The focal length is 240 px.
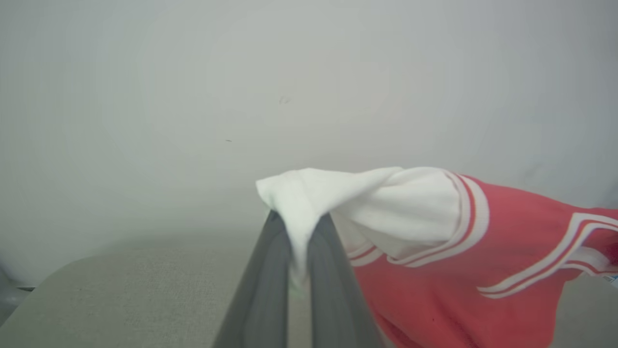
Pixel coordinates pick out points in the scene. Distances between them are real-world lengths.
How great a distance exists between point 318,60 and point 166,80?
0.934 ft

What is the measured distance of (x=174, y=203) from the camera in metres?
0.562

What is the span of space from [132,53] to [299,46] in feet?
0.980

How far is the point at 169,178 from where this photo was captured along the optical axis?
53.0 cm

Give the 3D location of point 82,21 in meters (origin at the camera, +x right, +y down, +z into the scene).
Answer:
(-0.383, -0.247, 0.376)

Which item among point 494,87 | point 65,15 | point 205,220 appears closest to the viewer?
point 65,15

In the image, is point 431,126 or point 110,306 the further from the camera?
point 431,126

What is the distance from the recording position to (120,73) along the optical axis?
42.0 cm

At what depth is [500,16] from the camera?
42.2 cm

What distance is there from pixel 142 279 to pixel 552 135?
92.8 cm

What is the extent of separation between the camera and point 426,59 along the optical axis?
1.486 ft

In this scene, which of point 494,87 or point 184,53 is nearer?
point 184,53

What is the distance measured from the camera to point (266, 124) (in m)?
0.488

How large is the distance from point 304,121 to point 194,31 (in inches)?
9.90

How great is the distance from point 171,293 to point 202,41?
1.359 ft

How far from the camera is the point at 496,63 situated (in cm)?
46.5

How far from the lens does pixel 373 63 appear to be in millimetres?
448

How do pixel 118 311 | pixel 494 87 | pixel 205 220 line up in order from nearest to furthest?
pixel 118 311 → pixel 494 87 → pixel 205 220

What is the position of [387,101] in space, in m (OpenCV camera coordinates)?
(0.167, -0.134, 0.486)

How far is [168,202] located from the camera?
0.560 meters

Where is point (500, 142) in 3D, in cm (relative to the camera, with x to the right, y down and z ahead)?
(46.8, -5.8, 55.4)

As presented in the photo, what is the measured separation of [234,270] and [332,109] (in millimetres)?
350

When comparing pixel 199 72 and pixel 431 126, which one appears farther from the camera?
pixel 431 126
